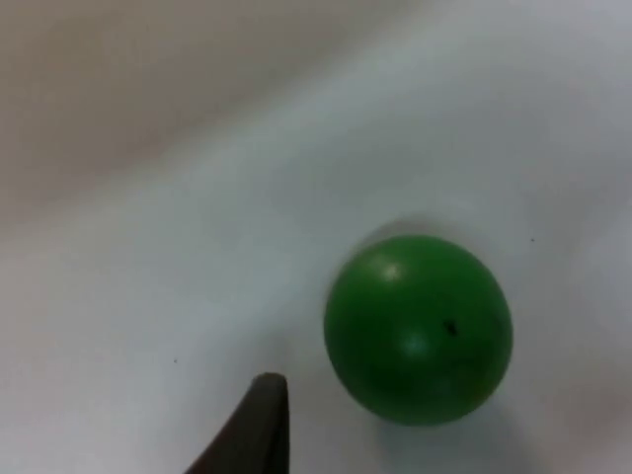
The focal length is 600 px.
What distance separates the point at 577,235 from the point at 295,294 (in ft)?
0.273

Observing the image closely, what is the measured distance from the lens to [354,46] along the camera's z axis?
0.177 metres

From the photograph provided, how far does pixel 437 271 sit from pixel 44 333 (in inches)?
3.88

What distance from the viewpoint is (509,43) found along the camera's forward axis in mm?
183

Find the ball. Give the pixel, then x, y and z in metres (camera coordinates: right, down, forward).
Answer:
(420, 329), at (0.021, 0.015, 0.123)

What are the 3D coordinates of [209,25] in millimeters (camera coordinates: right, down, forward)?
(-30, -65, 173)

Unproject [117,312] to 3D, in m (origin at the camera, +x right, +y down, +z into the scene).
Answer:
(-0.051, 0.015, 0.156)

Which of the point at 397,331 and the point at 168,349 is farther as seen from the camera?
the point at 168,349

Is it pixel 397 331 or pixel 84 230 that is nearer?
pixel 397 331

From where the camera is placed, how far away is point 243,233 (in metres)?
0.163

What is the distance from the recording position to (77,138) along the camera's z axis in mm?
163

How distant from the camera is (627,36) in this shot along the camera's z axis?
18.8 centimetres

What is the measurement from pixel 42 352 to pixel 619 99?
0.585 feet

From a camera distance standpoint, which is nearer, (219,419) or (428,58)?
(219,419)

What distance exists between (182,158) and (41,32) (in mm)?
52

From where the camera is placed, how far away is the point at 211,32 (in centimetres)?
17.2

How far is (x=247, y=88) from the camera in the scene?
0.560 ft

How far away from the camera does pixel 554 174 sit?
177 millimetres
